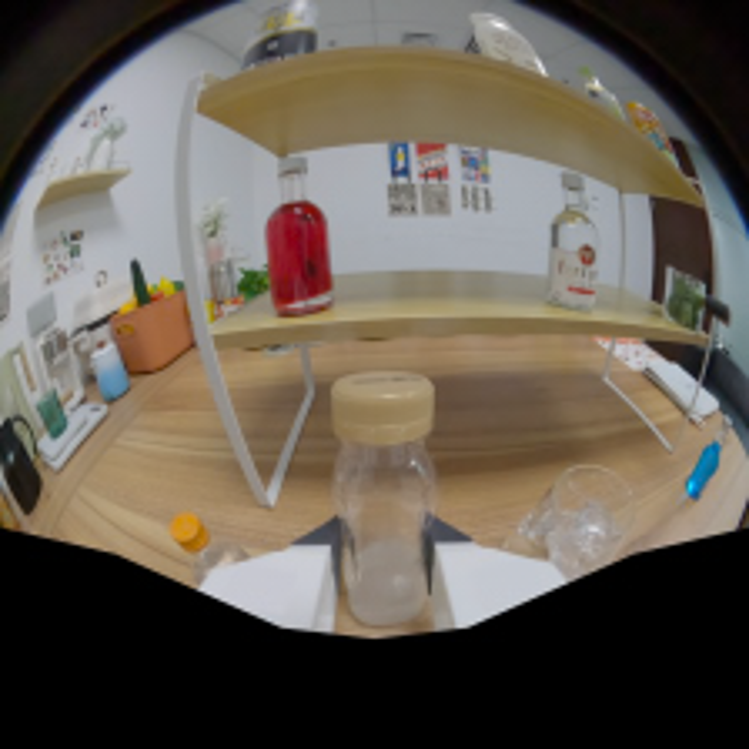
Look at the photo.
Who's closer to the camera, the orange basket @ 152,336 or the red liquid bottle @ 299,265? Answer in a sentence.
It looks like the red liquid bottle is nearer.

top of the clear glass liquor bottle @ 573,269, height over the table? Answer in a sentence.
Its top is 25.1 cm up.

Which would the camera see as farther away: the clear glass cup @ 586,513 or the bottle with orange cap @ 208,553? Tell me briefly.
Looks like the clear glass cup.

